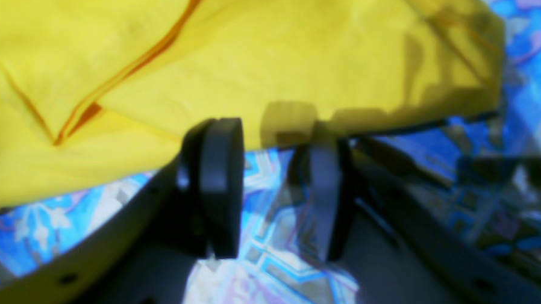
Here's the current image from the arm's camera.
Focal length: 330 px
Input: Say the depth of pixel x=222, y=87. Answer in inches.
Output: 6.8
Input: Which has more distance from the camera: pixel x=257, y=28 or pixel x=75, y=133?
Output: pixel x=75, y=133
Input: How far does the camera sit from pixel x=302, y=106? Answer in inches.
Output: 6.4
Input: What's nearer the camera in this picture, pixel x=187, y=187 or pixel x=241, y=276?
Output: pixel x=187, y=187
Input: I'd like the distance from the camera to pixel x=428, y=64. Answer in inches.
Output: 5.9
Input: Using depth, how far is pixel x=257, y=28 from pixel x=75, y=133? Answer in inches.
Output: 4.9
